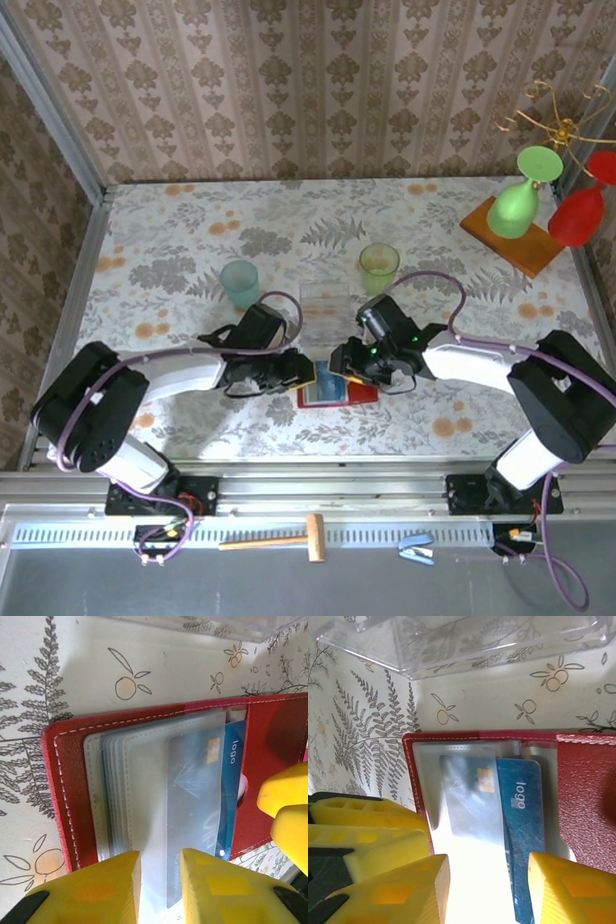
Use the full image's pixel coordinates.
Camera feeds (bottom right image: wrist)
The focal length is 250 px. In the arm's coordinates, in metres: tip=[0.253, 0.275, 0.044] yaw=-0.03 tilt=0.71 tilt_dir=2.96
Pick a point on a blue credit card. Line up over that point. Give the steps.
Blue credit card: at (526, 821)
Spot straight below the gripper: (519, 840)
Offset right in the image ≈ 0.003 m
Offset up in the image ≈ 0.010 m
Image right, in the arm's axes = (cos(yaw), sin(yaw)) = (cos(-0.03), sin(-0.03)) = (1.000, -0.030)
Image up, in the arm's axes = (-sin(yaw), cos(yaw)) = (0.030, 1.000)
Move = offset right * image right + offset up * image up = 0.003 * (1.000, -0.030) + 0.010 * (0.030, 1.000) = (0.003, 0.010) m
Target = tip + move = (0.253, 0.275) + (0.003, 0.010) = (0.256, 0.285) m
Length of the move = sqrt(0.003^2 + 0.010^2) = 0.010 m
Lined up before the move (within 0.02 m)? 0.010 < 0.02, so yes
